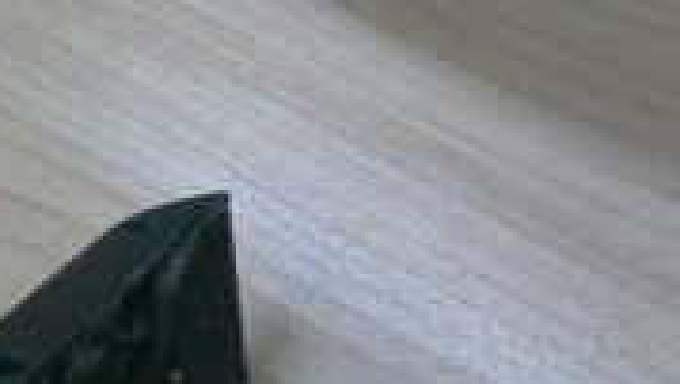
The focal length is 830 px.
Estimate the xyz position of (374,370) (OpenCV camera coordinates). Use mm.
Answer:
(4, 22, 102)

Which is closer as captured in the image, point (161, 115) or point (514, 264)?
point (514, 264)

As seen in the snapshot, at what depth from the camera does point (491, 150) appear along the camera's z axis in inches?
4.43

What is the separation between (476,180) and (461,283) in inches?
0.59

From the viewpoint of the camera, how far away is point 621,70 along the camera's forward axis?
0.377ft

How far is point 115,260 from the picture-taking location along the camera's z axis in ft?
0.25

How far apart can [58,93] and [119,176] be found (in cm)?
1.8

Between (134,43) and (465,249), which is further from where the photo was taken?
(134,43)

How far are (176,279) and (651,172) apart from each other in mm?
64

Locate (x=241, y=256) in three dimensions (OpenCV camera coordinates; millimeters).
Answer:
(-12, 8, 112)

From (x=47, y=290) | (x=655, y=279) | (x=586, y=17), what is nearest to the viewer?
(x=47, y=290)

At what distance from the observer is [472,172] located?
11.1 cm

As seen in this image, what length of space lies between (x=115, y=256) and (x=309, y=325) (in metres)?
0.04

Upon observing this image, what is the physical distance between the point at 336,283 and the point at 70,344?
46mm

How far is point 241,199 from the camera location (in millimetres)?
116

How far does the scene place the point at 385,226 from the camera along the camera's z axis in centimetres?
11.0

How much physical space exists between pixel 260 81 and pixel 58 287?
58 mm

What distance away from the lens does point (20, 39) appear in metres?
0.14

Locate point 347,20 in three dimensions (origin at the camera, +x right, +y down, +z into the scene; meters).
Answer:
(0.002, -0.026, 0.128)

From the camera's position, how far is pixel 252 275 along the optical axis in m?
0.11

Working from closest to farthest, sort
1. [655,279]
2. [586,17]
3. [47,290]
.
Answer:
[47,290]
[655,279]
[586,17]

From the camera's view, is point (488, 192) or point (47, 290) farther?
point (488, 192)

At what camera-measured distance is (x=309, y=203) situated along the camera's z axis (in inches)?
4.49
